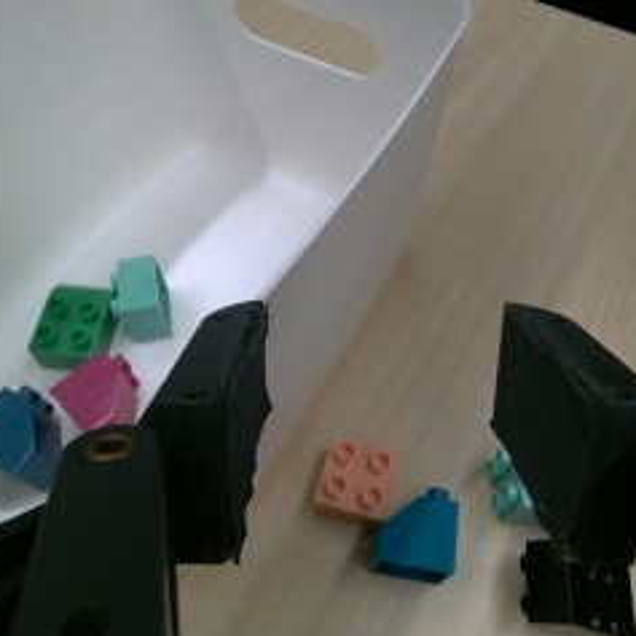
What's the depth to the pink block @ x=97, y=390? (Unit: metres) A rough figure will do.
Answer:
0.25 m from the camera.
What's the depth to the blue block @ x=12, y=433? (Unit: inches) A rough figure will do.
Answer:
Roughly 9 in.
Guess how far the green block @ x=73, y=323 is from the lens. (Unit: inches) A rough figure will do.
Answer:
Maybe 11 in.
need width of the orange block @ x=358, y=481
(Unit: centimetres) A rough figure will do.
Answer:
Something like 3 cm.
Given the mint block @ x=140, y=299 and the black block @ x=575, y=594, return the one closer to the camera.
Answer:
The black block is in front.
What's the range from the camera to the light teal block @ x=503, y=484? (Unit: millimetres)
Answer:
Depth: 259 mm.
